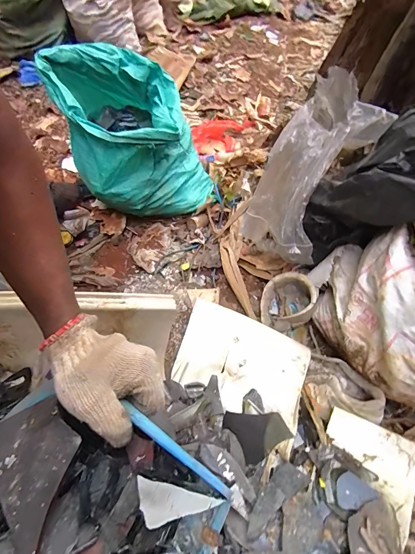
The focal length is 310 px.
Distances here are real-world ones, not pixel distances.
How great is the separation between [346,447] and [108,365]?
0.481 metres

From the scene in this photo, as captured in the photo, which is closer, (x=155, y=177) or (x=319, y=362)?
(x=319, y=362)

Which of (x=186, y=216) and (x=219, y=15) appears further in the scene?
(x=219, y=15)

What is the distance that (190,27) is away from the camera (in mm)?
1680

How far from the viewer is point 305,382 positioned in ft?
2.011

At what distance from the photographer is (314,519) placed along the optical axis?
49.1cm

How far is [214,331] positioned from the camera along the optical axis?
0.656 m

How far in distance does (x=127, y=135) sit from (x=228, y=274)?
1.364 feet

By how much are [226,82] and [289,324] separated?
128.0 centimetres

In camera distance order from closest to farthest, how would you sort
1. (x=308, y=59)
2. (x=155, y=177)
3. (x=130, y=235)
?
(x=155, y=177) → (x=130, y=235) → (x=308, y=59)

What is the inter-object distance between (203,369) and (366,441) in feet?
1.040

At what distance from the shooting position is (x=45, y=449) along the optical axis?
0.279 m

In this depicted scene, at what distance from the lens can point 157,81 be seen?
33.08 inches

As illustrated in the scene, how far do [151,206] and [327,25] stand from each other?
1.840 m

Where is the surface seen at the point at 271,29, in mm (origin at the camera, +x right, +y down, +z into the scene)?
(363, -1413, 1762)

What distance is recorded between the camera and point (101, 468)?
0.286 m

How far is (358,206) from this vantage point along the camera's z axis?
51.8cm

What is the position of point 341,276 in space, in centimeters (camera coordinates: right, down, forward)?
(26.9, -0.1, 62.2)

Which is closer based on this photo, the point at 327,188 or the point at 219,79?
the point at 327,188

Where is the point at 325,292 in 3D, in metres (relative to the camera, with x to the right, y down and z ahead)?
(0.260, 0.033, 0.682)

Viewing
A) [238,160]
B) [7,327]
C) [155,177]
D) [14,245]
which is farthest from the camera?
[238,160]

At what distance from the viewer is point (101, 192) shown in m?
0.829

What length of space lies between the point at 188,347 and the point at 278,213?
1.161 feet
